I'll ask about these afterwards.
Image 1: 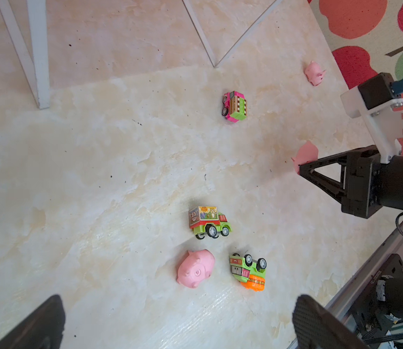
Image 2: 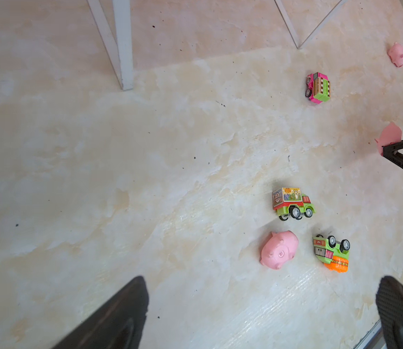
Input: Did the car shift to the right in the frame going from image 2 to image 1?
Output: No.
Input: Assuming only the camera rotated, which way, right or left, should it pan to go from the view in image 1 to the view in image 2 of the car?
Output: Left.
